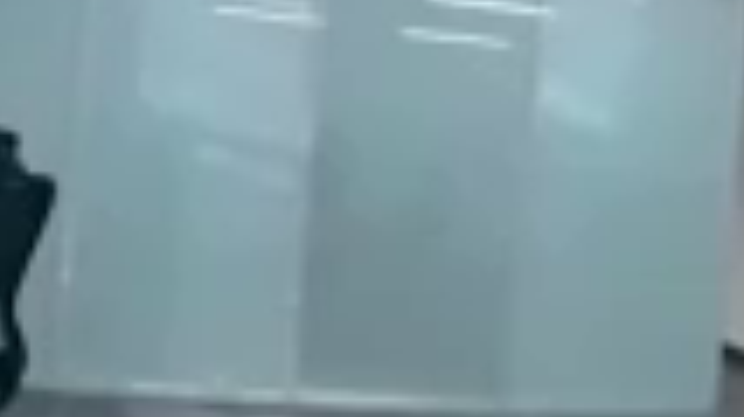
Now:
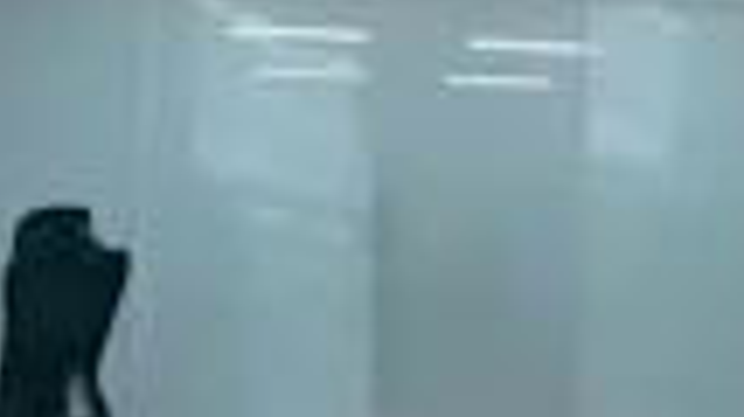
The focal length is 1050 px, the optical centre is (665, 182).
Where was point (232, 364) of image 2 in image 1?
[159, 303]
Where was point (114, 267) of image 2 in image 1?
[38, 195]
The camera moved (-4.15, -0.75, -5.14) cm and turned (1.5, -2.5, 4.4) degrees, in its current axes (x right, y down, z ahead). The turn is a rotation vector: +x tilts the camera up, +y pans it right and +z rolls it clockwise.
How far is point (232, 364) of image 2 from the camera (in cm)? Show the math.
Match in image 1: (159, 303)
Lens distortion: too large to triangulate
Depth: about 454.9 cm
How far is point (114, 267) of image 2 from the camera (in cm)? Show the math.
Match in image 1: (38, 195)
Lens distortion: too large to triangulate
Depth: about 291.7 cm
